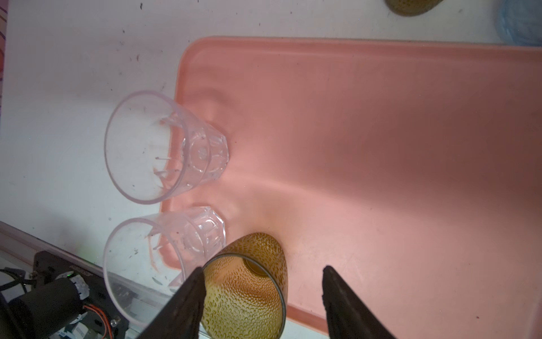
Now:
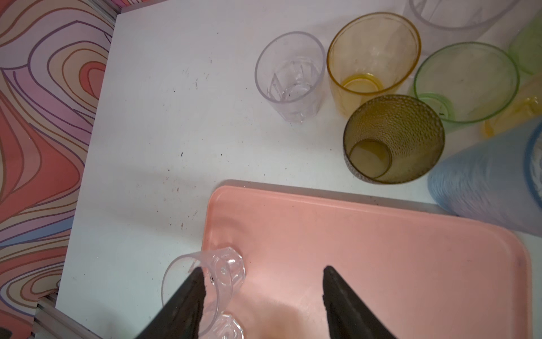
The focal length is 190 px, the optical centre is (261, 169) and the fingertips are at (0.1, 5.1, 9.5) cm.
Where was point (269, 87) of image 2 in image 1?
out of view
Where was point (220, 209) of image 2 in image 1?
[195, 78]
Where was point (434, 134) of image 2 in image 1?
out of view
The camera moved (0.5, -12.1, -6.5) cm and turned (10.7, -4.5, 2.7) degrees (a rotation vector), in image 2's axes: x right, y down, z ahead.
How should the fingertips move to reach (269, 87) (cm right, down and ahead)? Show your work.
Same point in image 1: out of view, so can't triangulate
Depth by eye ≈ 25.7 cm
Right of the camera ≈ 1.1 cm
Down from the camera ≈ -10.4 cm
From the fingertips = (right, down, depth) − fingertips = (1.1, -10.4, 25.7) − (0.1, 5.1, 9.5) = (1.0, -15.5, 16.2) cm
Would the fingertips close on that exact spot? no
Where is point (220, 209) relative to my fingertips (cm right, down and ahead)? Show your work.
Same point in image 1: (195, 78)
Lens distortion: small, but non-square pixels can throw off triangulation
Depth by eye ≈ 32.6 cm
Right of the camera ≈ -7.2 cm
Down from the camera ≈ 6.4 cm
From the fingertips = (right, down, depth) − fingertips = (-7.2, 6.4, 32.6) − (0.1, 5.1, 9.5) = (-7.3, 1.3, 23.1) cm
Would the fingertips close on that exact spot? no
